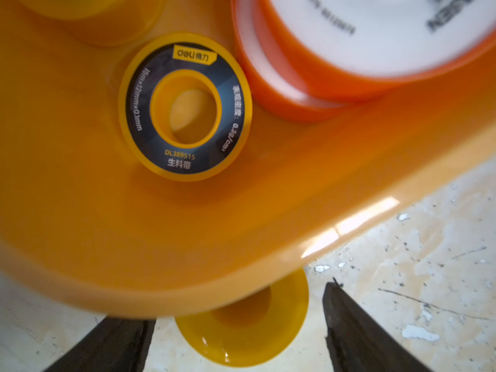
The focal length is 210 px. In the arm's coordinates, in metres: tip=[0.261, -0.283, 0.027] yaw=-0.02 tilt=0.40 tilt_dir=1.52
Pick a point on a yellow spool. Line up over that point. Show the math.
Yellow spool: pixel (244, 338)
Where the gripper would land: (235, 297)
Offset right in the image ≈ 0.004 m
Offset up in the image ≈ -0.012 m
Image right, in the arm's axes = (cos(yaw), sin(yaw)) = (cos(-0.02), sin(-0.02)) = (1.000, -0.020)
Image up, in the arm's axes = (-sin(yaw), cos(yaw)) = (0.020, 1.000)
Move = offset right · image right + offset up · image up = 0.004 · (1.000, -0.020) + (-0.012) · (0.020, 1.000) = (0.004, -0.012) m
Target = tip + move = (0.261, -0.283) + (0.004, -0.012) = (0.265, -0.295) m
Distance to move = √(0.004² + (-0.012)²) = 0.013 m
Lined up before the move (within 0.02 m)? 0.013 < 0.02, so yes
